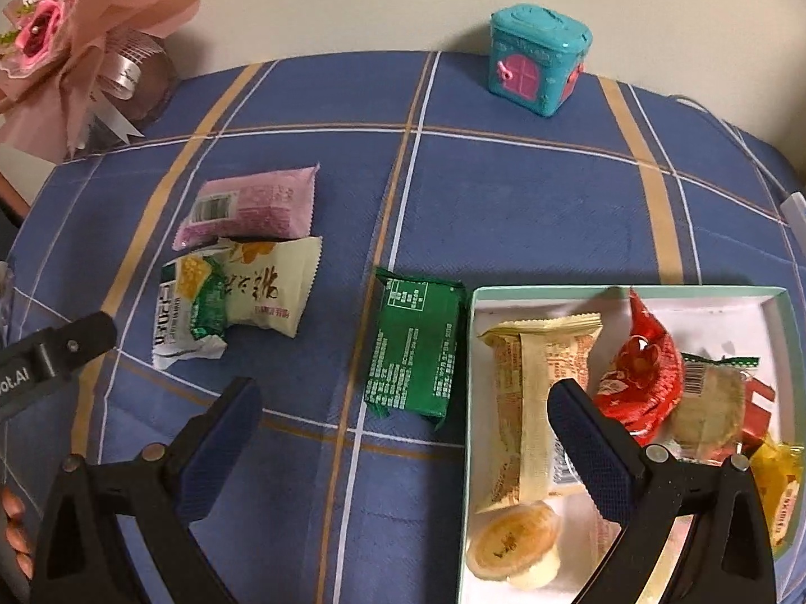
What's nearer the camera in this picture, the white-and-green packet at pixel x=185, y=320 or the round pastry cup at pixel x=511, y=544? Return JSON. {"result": "round pastry cup"}
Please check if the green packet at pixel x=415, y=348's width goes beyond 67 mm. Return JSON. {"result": false}
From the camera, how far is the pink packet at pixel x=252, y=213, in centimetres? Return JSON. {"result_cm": 20.6}
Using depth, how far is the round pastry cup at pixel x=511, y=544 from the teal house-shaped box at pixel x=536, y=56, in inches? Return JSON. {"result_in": 12.8}
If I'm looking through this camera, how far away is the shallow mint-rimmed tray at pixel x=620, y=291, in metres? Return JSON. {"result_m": 0.170}
